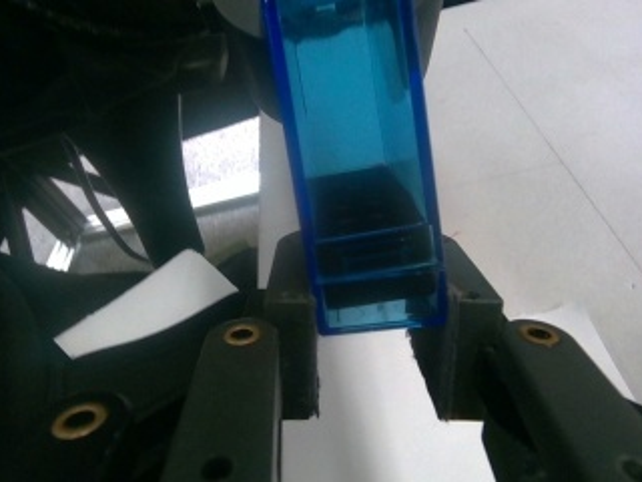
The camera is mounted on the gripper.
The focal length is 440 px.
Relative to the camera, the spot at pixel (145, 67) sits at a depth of 30.3 centimetres.
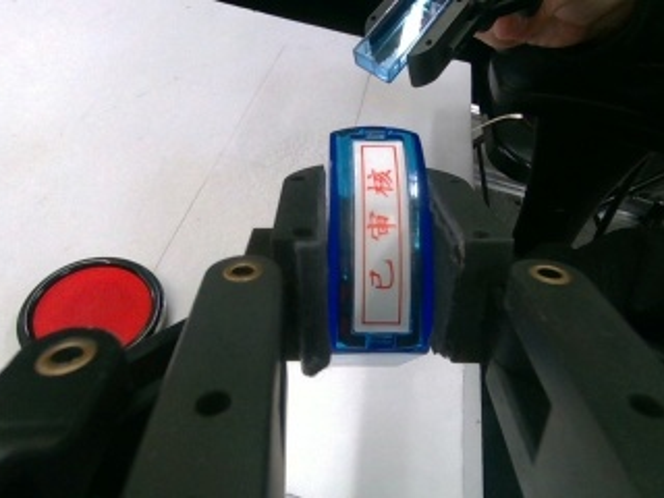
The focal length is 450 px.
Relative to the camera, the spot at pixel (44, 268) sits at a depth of 25.7 centimetres.
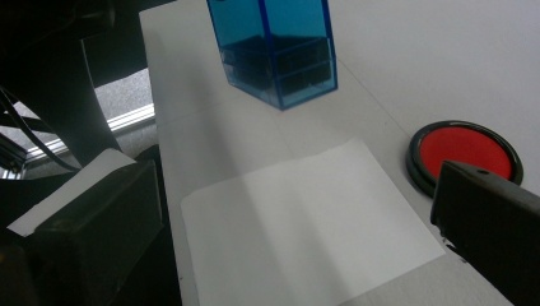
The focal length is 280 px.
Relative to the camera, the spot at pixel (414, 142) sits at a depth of 20.4 centimetres.
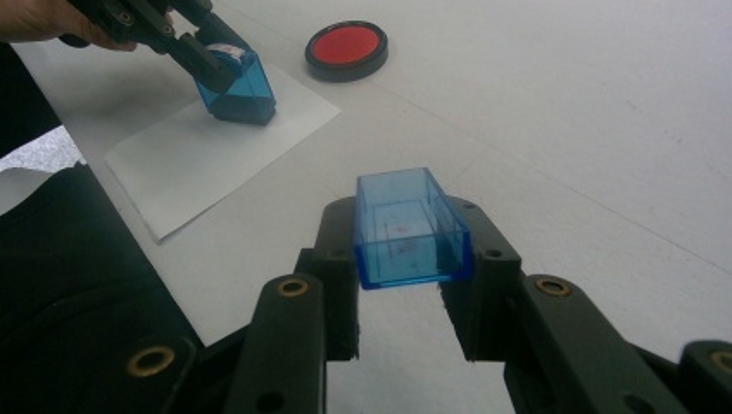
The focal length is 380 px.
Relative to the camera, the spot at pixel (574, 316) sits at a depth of 6.3 centimetres.
